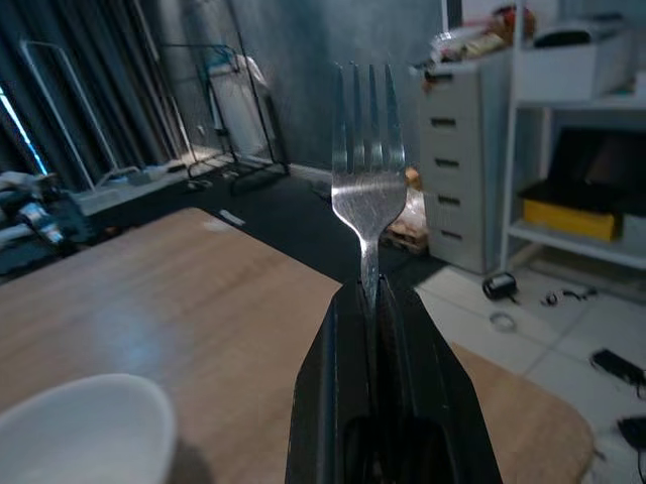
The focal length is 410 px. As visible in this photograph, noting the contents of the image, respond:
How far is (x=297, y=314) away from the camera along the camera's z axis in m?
0.386

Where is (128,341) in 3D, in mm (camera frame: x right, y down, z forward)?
(-199, 107, 416)

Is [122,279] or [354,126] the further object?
[122,279]

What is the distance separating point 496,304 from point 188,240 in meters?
1.087

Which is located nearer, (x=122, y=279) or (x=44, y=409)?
(x=44, y=409)

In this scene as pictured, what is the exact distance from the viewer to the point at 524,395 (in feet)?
0.834

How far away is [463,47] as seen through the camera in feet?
4.062

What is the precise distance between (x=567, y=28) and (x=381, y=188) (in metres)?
1.204

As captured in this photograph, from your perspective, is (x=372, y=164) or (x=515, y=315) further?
(x=515, y=315)

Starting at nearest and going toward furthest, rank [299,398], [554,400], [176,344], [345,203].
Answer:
[299,398] < [345,203] < [554,400] < [176,344]

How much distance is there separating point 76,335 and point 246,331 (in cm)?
21.4

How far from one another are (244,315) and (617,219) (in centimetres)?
116.5

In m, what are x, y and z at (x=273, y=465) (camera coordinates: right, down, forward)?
(-0.032, 0.141, 0.253)

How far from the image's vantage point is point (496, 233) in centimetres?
142.9

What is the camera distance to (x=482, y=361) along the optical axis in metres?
0.286

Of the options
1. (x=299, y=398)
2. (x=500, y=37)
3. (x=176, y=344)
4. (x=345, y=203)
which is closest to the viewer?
(x=299, y=398)

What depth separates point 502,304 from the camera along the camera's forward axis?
4.414ft

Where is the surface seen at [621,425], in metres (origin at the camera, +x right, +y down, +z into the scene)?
(0.658, 0.419, 0.916)

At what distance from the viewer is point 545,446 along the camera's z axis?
0.226 m

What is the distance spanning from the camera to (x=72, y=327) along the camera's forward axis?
1.539 feet

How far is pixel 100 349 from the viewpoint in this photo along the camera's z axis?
41.6 centimetres

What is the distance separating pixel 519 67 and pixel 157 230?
3.440ft
